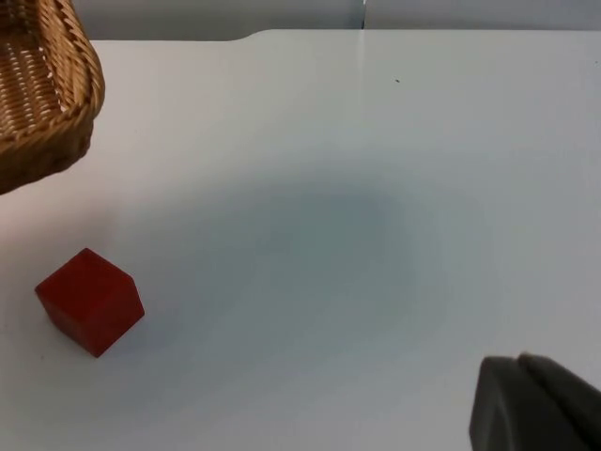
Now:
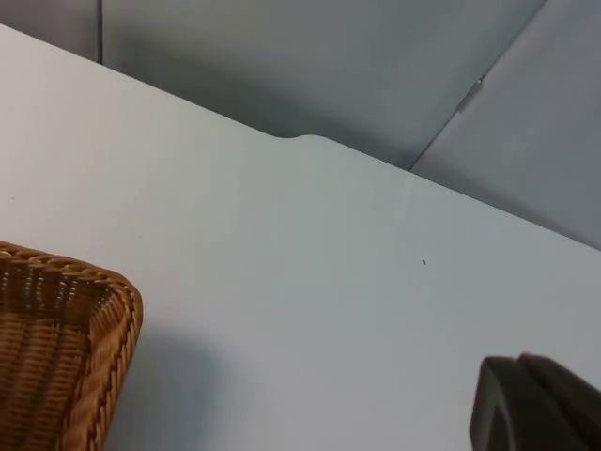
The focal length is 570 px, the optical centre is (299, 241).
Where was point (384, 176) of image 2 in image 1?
[337, 37]
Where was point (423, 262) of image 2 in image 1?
[397, 80]
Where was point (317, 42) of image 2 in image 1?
out of view
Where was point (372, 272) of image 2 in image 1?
[352, 98]
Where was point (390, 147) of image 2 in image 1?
[335, 20]
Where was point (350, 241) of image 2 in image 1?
[324, 85]
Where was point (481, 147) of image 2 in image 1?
out of view
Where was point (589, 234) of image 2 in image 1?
[547, 24]
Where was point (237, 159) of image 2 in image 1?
[201, 62]
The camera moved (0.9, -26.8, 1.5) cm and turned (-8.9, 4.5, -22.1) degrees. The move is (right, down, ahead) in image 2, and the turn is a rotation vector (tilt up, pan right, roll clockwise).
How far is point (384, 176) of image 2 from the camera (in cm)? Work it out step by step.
Match in image 1: (337, 37)
Lens distortion: small
Corrected for the turn = (337, 37) rotated by (8.9, -4.5, 22.1) degrees = (390, -42)
Disparity in y = -42 - 176 = -218 px
Pixels from centre = -42 - 241 = -283 px
Depth = (focal length * move down - pixels from centre * move ahead) / disparity = (570 * (-26.8) - (-283) * 1.5) / (-218) = (-15276 - (-424.5)) / (-218) = -14851.5 / (-218) = 68.1 cm
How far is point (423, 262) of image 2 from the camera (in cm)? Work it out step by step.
Match in image 1: (397, 80)
Lens distortion: small
Corrected for the turn = (397, 80) rotated by (8.9, -4.5, 22.1) degrees = (429, 28)
Disparity in y = 28 - 262 = -234 px
Pixels from centre = 28 - 241 = -213 px
Depth = (focal length * move down - pixels from centre * move ahead) / disparity = (570 * (-26.8) - (-213) * 1.5) / (-234) = (-15276 - (-319.5)) / (-234) = -14956.5 / (-234) = 63.9 cm
